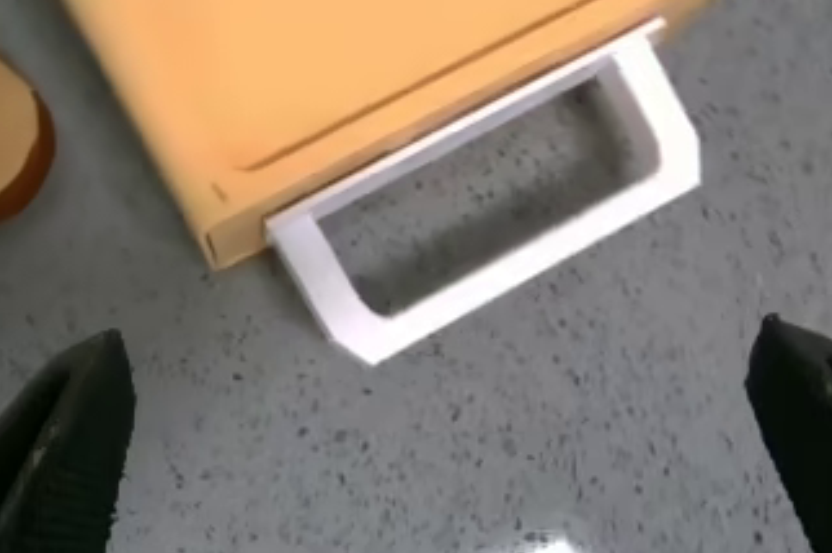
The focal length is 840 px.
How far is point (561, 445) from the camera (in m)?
0.32
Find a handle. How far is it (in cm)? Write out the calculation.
Position in the image: (624, 65)
Endpoints: (306, 299), (678, 102)
Span in the image = √((678 − 306)² + (299 − 102)²) = 421 px
Actual span ≈ 14.5 cm
Depth = focal length × actual span ÷ span in the image = 840 × 14.5 ÷ 421 = 28.9 cm
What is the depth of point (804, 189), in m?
0.34
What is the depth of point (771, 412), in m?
0.11
